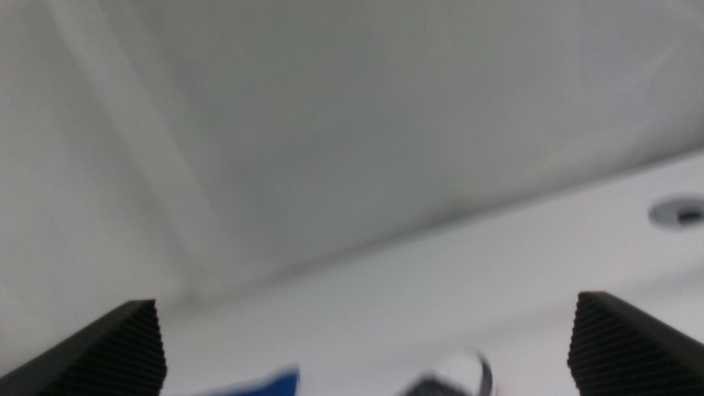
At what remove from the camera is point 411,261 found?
57.7 centimetres

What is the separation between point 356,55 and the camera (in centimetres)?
54.4

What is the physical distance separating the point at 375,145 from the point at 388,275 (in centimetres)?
15.3

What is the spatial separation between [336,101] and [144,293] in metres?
0.379

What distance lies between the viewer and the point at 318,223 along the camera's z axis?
0.632m

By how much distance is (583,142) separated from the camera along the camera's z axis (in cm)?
58.8

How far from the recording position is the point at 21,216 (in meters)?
0.645

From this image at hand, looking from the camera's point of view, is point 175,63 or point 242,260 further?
point 242,260

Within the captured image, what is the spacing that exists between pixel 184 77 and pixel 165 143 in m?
0.085

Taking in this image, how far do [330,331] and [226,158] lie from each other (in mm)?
239

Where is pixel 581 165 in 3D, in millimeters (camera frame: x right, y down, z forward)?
(284, -42, 600)

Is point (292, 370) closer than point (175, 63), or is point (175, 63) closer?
point (292, 370)

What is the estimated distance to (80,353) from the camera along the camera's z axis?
0.088m

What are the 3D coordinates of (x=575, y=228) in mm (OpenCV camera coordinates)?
(240, 29, 518)

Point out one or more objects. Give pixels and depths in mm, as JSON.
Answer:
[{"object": "shoe", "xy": [449, 380], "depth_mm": 350}]

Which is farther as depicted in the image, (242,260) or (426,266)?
(242,260)

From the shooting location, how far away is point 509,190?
615 millimetres

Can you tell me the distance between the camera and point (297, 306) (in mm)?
587
